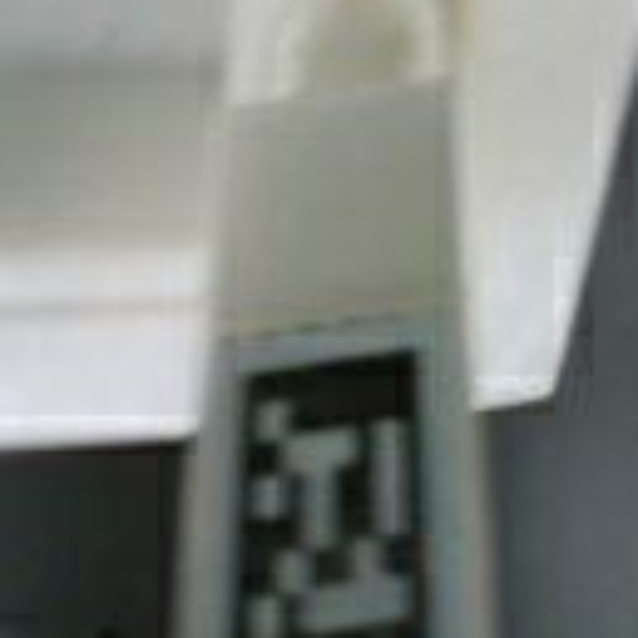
Q1. Compute the depth of the surface at x=116, y=175 in camera coordinates.
A1. Looks like 14.3 centimeters.

Q2. I'm trying to tell which is farther from the camera, the surface at x=452, y=615 or the surface at x=101, y=388.
A2. the surface at x=101, y=388

Q3. what depth is the surface at x=244, y=422 at
A3. About 9.2 centimeters.

Q4. Can you estimate how far the surface at x=101, y=388 is from the surface at x=615, y=205?
A4. It comes to 11.1 centimeters.

